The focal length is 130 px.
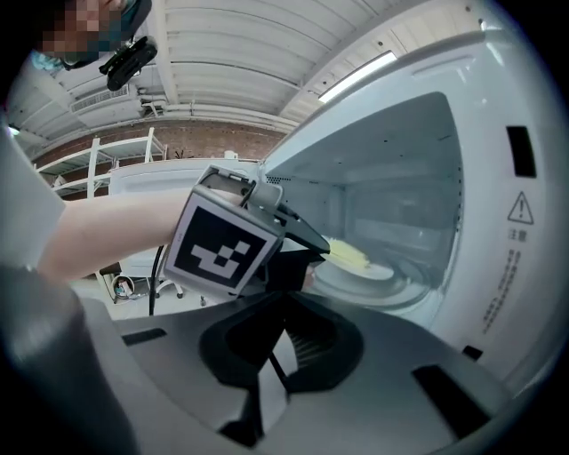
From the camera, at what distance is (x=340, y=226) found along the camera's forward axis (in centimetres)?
38.2

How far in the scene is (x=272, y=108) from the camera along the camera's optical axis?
6.688ft

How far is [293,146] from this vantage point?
144 mm

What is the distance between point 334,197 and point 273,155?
9.35 inches

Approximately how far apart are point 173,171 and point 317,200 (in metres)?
0.328

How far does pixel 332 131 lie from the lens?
0.095 meters

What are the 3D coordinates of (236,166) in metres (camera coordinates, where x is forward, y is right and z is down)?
(0.229, -0.091, -0.110)

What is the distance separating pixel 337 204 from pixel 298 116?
284.3cm

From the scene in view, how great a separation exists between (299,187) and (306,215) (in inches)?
3.01

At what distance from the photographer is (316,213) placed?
1.169 feet

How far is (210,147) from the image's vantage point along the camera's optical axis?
188.9 centimetres

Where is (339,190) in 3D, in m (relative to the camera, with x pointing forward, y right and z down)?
(0.363, 0.157, -0.101)

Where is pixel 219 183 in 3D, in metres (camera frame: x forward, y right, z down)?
(0.152, -0.081, -0.052)

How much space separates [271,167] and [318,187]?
16.2 cm

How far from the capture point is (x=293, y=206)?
314mm

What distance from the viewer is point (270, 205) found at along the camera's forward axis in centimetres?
14.0

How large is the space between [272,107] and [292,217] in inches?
112.35

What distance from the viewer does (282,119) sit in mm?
1955
